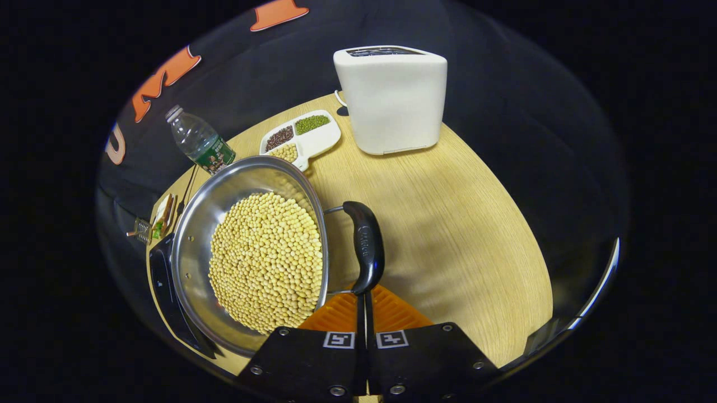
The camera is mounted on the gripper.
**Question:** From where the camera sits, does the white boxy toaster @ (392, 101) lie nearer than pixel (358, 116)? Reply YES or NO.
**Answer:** YES

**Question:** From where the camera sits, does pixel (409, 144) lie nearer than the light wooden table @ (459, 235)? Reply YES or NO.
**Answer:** NO

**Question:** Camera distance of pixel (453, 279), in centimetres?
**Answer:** 14.0

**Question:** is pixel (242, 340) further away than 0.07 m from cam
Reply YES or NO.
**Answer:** YES

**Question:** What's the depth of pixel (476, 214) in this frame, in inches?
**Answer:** 6.2

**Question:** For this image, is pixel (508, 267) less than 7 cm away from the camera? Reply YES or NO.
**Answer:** NO

